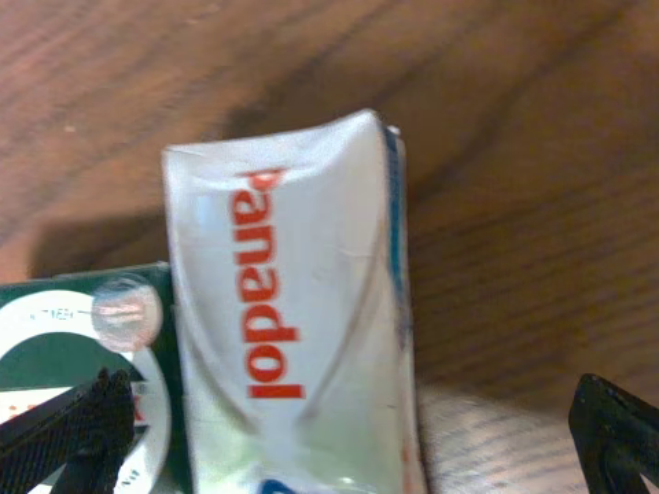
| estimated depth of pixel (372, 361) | 8.6 cm |
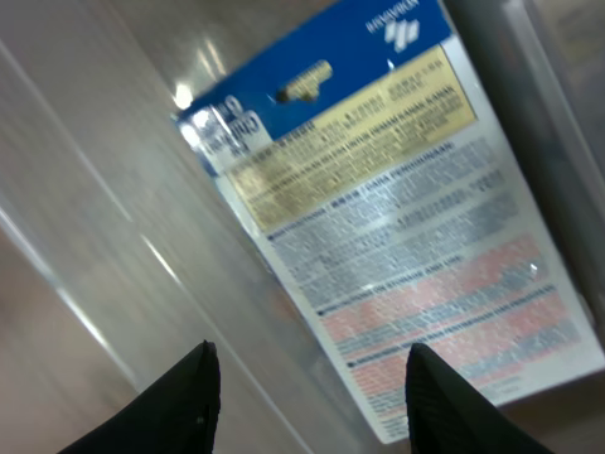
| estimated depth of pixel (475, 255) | 15.0 cm |
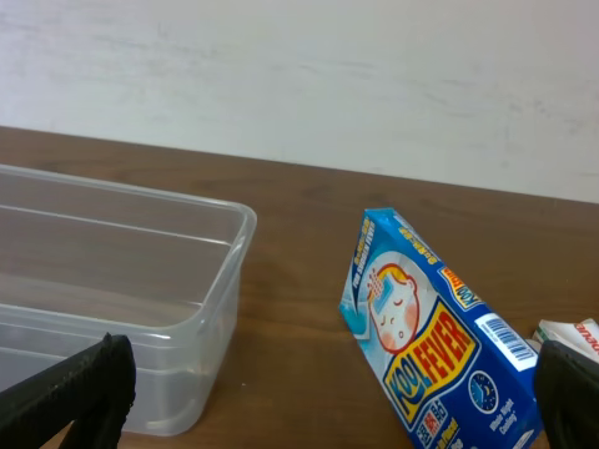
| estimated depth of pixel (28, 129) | 60.8 cm |
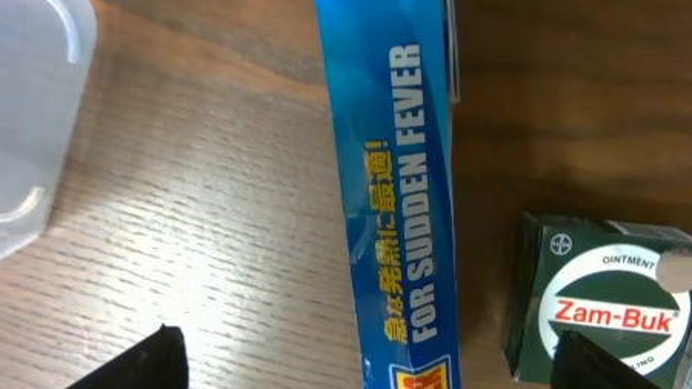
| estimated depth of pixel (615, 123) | 19.0 cm |
